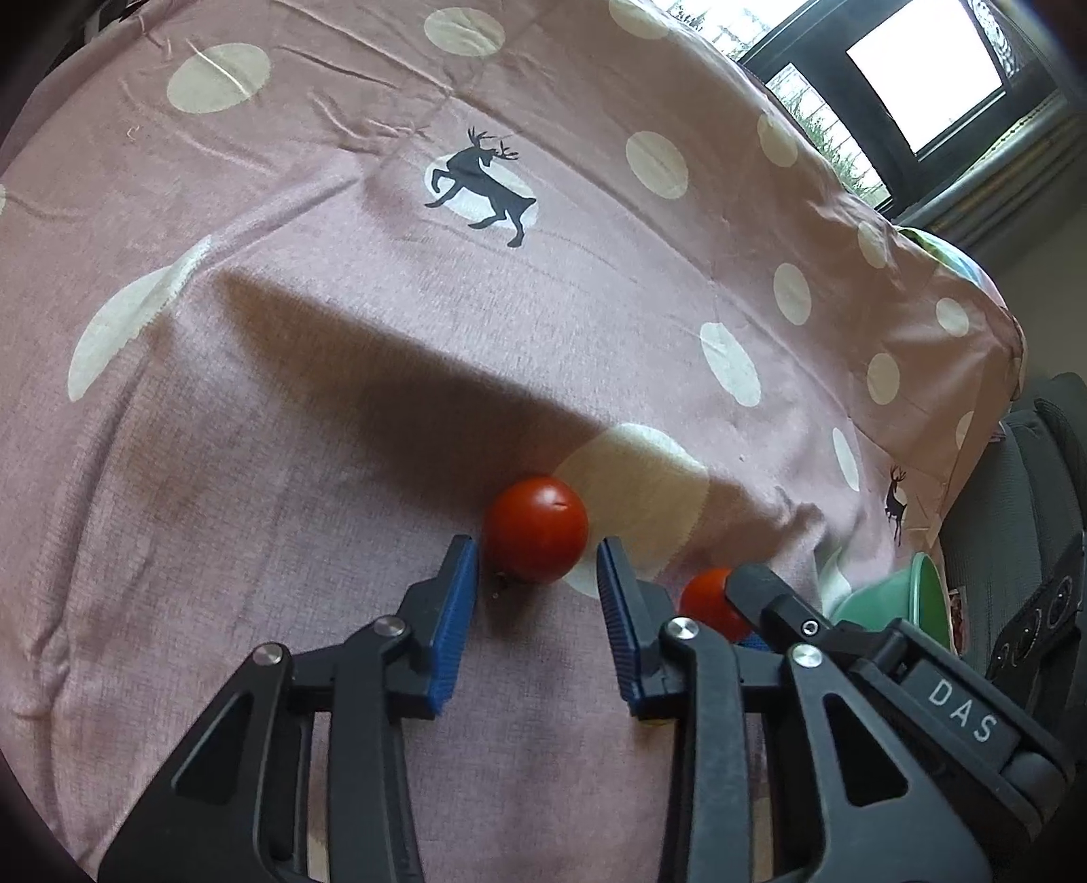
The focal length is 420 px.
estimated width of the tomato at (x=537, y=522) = 3 centimetres.
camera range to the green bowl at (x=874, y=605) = 17 centimetres.
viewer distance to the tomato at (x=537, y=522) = 11 centimetres.
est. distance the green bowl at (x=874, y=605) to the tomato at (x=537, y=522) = 20 centimetres.
